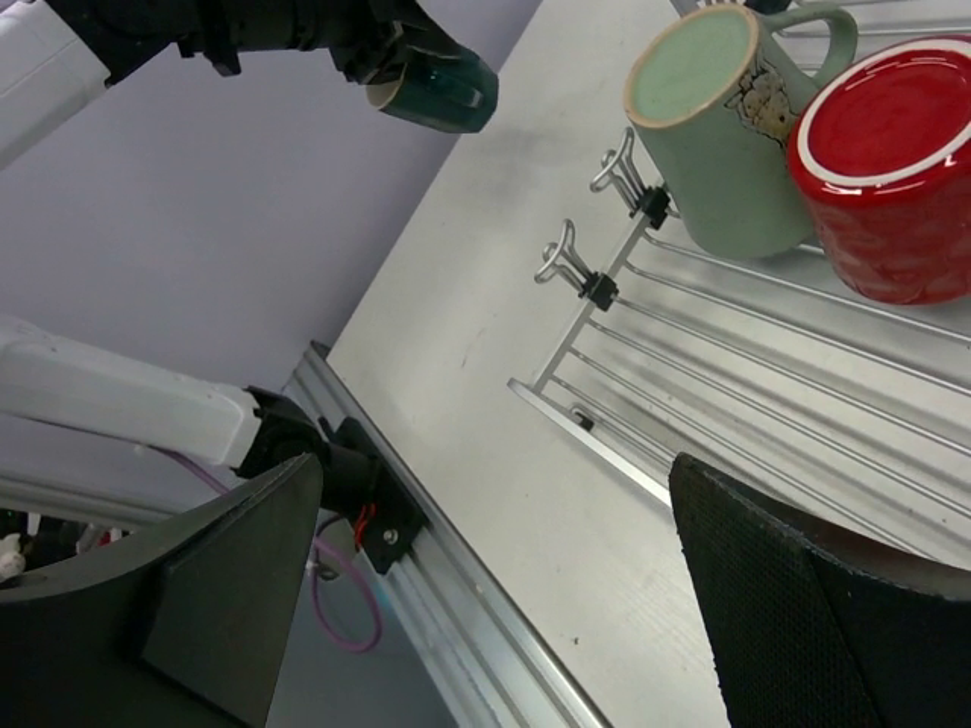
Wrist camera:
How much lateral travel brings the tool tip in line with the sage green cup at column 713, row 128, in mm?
105mm right.
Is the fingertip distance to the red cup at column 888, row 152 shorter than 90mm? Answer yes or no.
No.
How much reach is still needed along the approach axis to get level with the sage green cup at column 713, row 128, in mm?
191mm.
